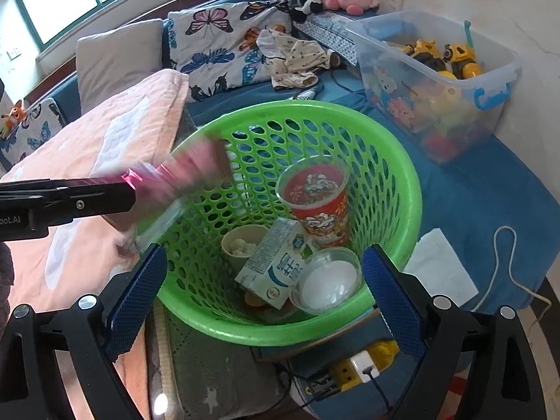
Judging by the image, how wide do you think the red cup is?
7.6 cm
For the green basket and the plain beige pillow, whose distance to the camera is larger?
The plain beige pillow
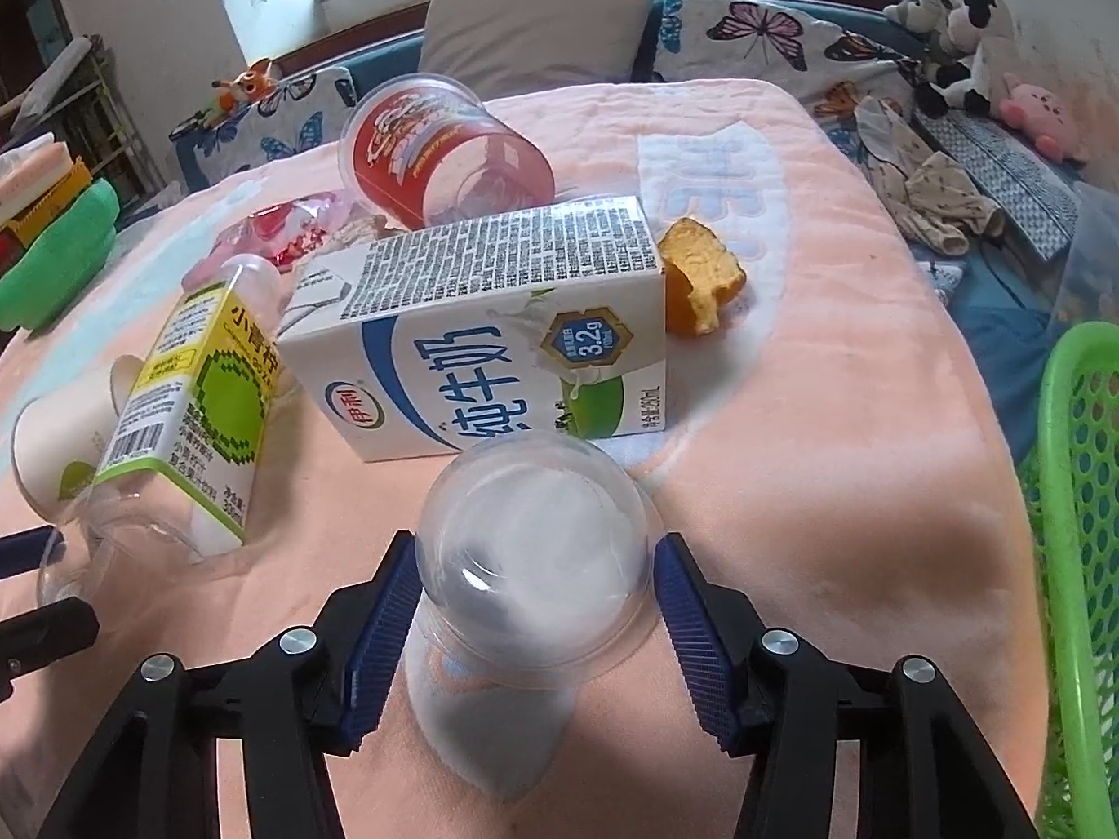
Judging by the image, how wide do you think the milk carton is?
6.5 cm
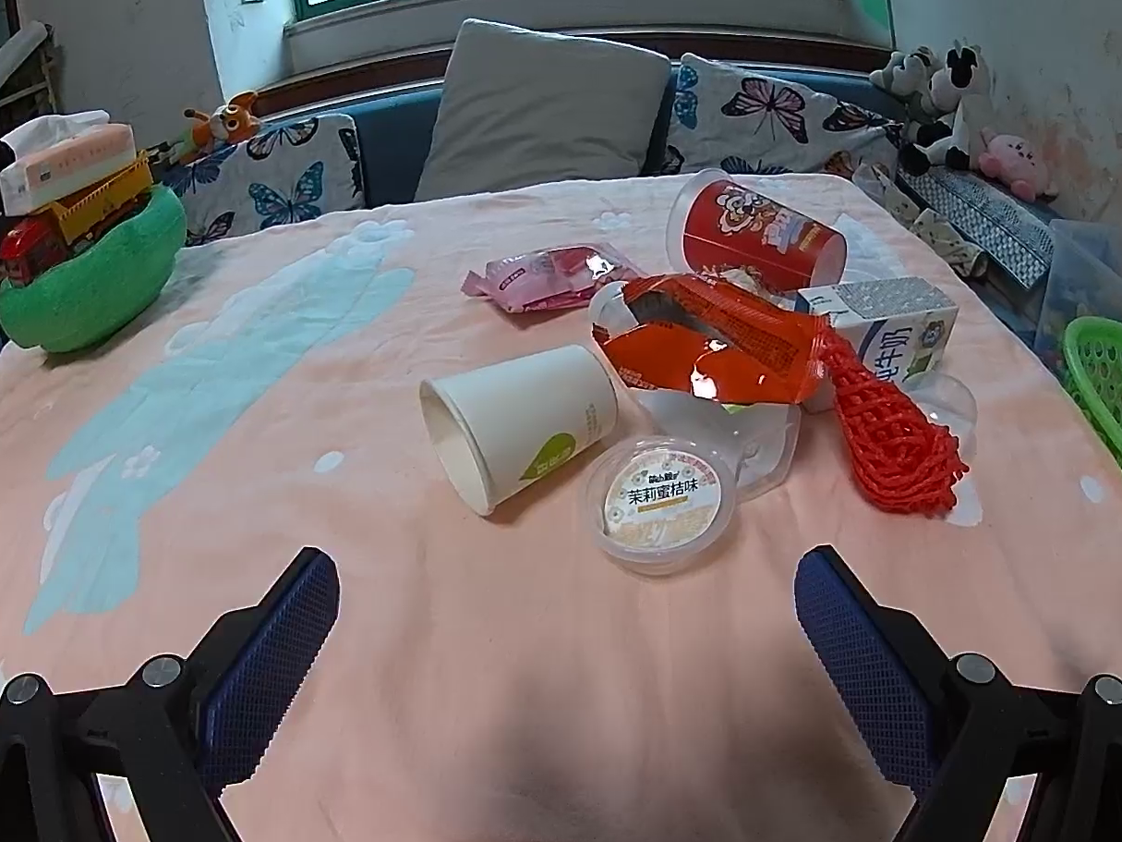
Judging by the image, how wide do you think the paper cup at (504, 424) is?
5.9 cm
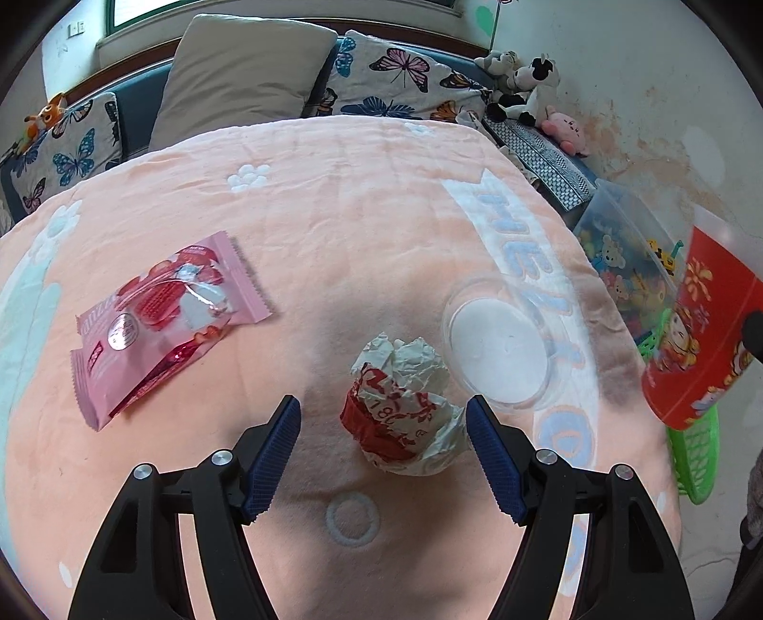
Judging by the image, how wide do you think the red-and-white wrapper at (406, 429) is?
4.6 cm
